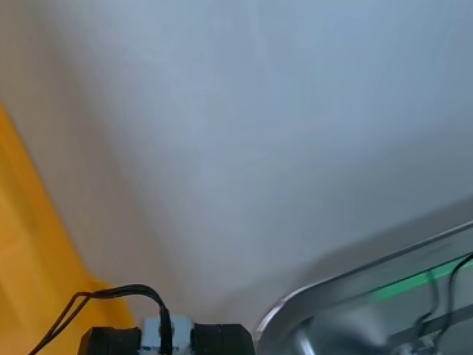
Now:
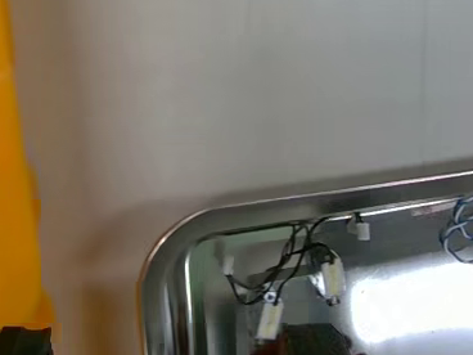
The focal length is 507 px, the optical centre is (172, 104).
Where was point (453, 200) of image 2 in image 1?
out of view
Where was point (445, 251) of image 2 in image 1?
out of view
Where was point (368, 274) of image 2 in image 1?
out of view
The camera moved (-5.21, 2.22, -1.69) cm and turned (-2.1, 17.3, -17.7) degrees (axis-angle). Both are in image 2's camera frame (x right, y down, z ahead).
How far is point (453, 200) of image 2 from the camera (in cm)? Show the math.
In image 1: out of view, so can't triangulate
Depth by eye ≈ 27.4 cm
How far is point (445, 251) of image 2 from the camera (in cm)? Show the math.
In image 1: out of view, so can't triangulate
Depth by eye ≈ 27.9 cm
